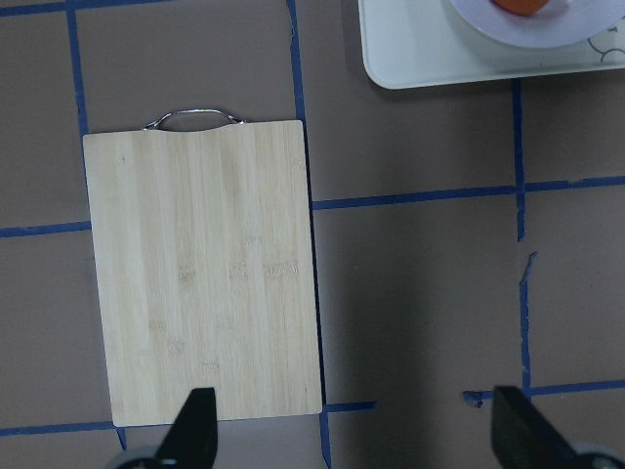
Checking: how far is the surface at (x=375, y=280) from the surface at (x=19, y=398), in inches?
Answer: 17.2 inches
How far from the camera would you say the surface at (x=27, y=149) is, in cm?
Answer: 50.3 centimetres
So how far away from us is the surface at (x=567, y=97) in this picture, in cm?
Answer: 49.8 centimetres
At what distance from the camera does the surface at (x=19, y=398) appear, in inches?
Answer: 20.8 inches
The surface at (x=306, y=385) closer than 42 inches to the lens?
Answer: yes
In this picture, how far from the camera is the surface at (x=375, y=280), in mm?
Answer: 517 millimetres
